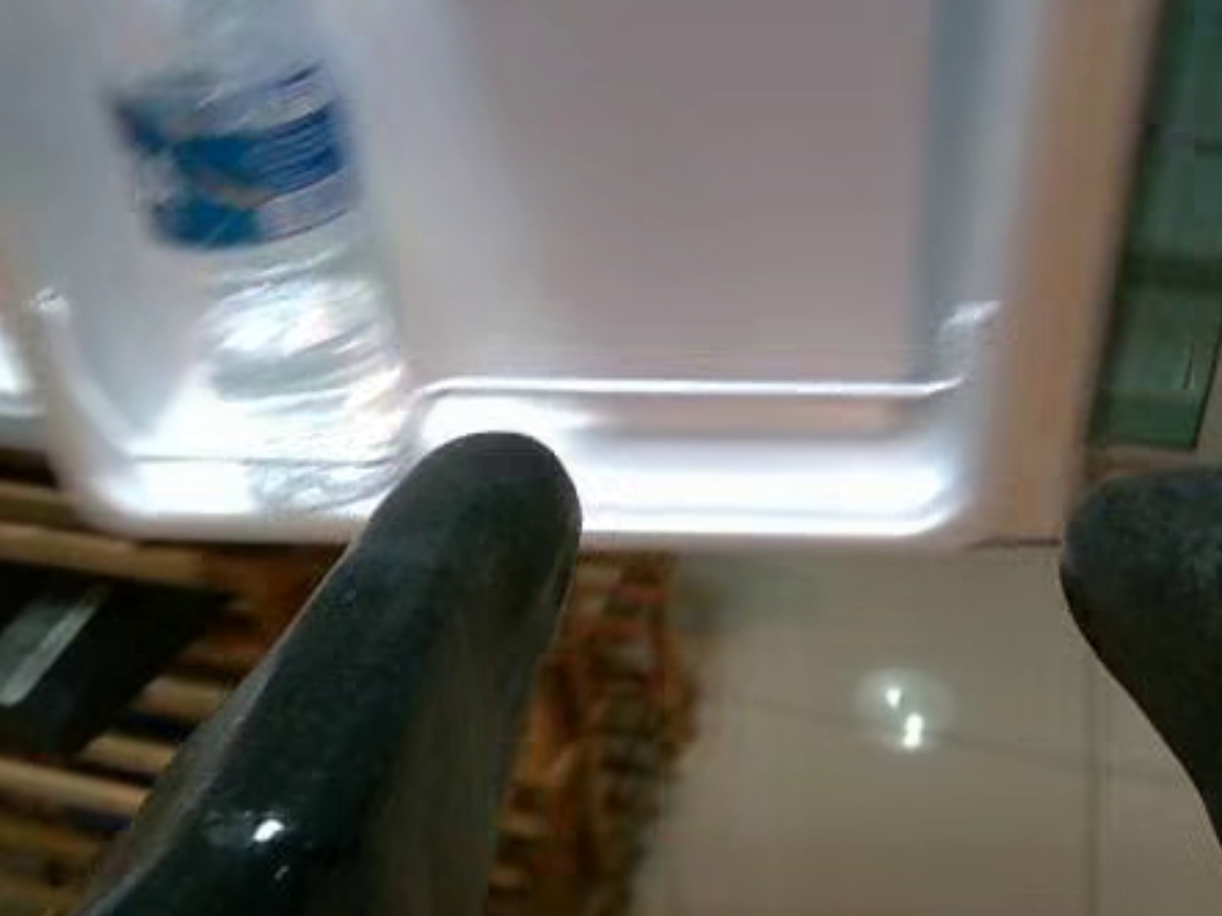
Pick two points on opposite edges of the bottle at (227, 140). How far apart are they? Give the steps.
Real span ≈ 6.3 cm
Edge pixels: (133, 167), (343, 108)
Span in pixels = √((343 − 133)² + (167 − 108)²) = 218 px
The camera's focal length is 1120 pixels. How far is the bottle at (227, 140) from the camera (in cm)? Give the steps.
Distance = focal length × real span ÷ span in pixels = 1120 × 6.3 ÷ 218 = 32.4 cm
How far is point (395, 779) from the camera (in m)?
0.062
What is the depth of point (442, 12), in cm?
34.0
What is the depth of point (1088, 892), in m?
0.976
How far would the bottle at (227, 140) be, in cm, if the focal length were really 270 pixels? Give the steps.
Distance = focal length × real span ÷ span in pixels = 270 × 6.3 ÷ 218 = 7.8 cm
